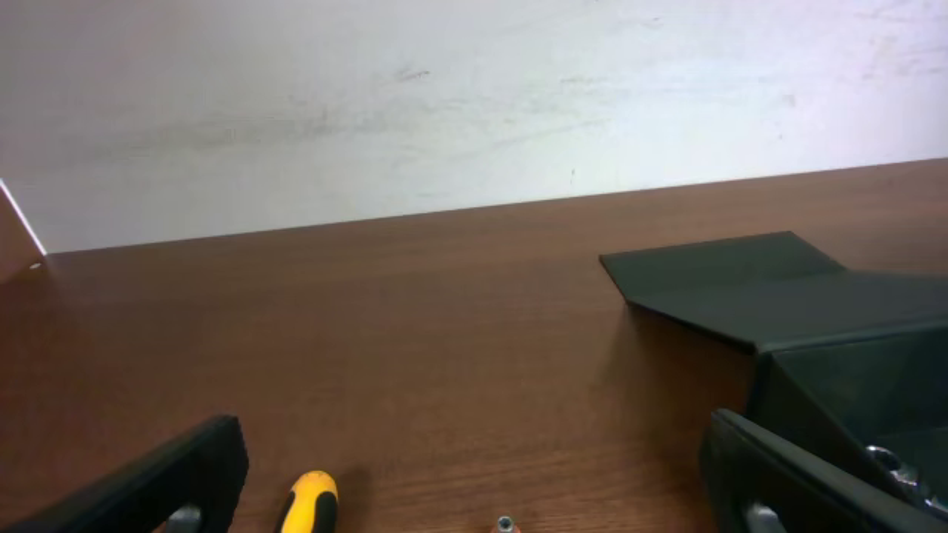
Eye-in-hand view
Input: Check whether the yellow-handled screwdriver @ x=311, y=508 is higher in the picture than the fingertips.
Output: No.
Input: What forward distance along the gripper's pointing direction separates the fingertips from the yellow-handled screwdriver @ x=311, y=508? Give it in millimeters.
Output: About 90 millimeters along the axis.
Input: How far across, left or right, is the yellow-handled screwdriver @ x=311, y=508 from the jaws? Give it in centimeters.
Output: Approximately 8.1 centimeters to the left.
